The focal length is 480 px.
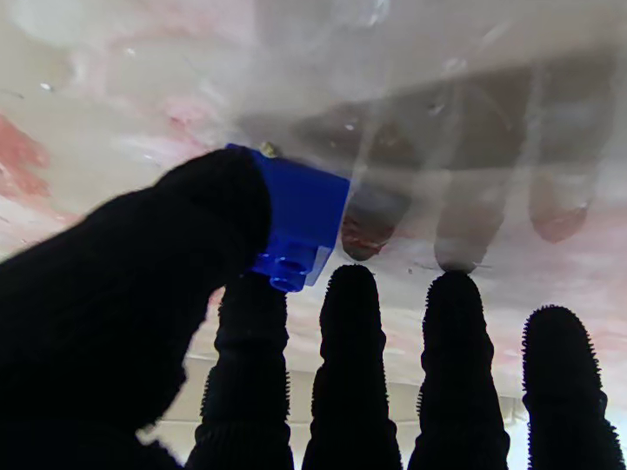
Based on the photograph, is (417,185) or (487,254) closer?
(417,185)

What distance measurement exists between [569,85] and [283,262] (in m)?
0.075

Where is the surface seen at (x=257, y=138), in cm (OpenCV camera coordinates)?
(-1.3, -2.3, 11.5)

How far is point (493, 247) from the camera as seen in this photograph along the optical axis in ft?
0.446

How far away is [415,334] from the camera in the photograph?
0.757ft

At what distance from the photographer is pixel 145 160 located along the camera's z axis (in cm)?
13.5

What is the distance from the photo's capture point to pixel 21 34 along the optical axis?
0.101 meters

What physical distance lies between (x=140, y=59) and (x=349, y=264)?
8.7cm

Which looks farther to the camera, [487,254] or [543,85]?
[487,254]

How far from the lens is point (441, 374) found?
0.135 meters

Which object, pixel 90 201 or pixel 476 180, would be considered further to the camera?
pixel 90 201

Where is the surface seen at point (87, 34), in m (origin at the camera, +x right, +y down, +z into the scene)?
(-0.045, -0.040, 0.096)

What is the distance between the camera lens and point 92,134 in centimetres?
12.9

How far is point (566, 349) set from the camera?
11.9cm

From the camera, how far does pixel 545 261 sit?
13.7cm

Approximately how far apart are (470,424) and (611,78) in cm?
8.9

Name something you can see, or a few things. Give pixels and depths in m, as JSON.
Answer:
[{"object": "blue brick", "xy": [297, 215], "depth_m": 0.117}]

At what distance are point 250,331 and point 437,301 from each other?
0.197 feet
